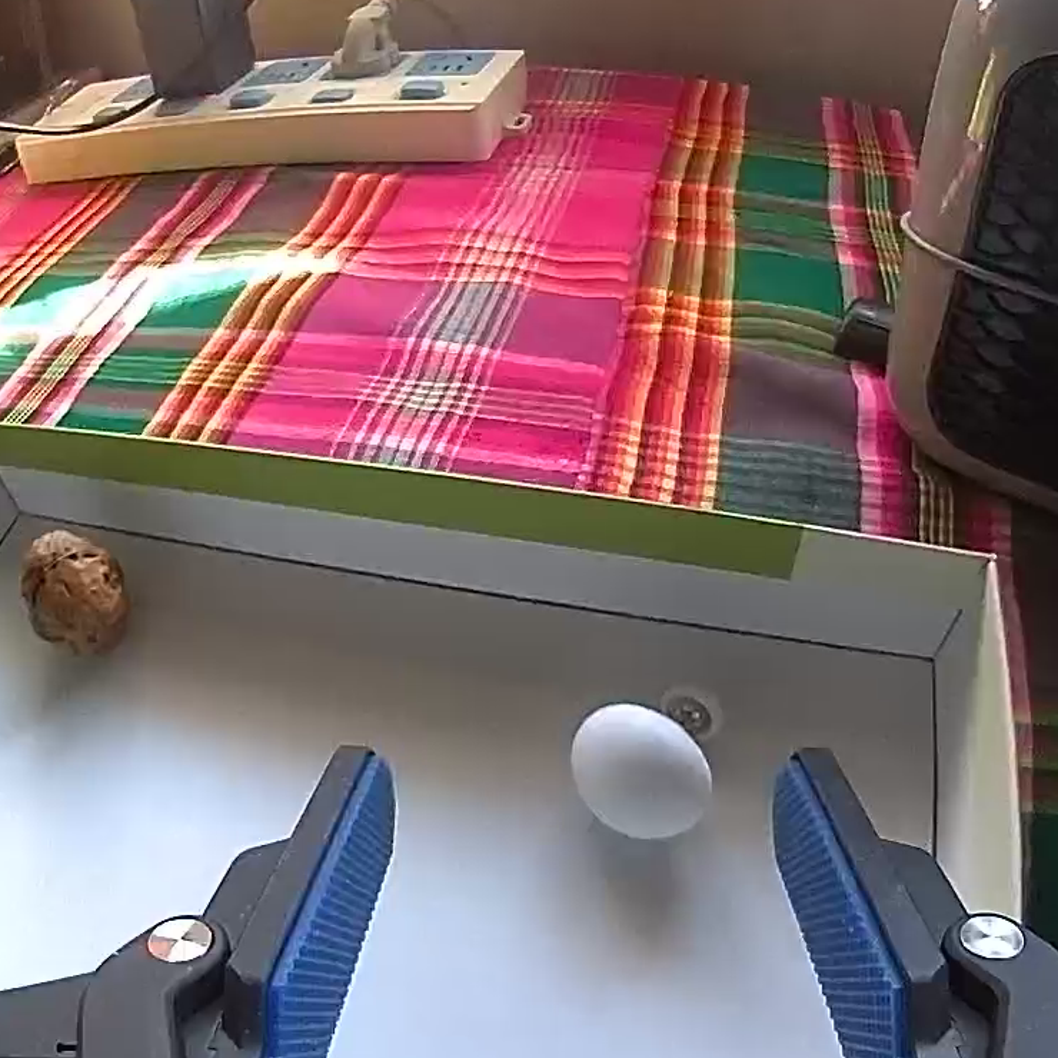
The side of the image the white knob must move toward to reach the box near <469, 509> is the left.
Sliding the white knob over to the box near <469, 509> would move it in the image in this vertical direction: up.
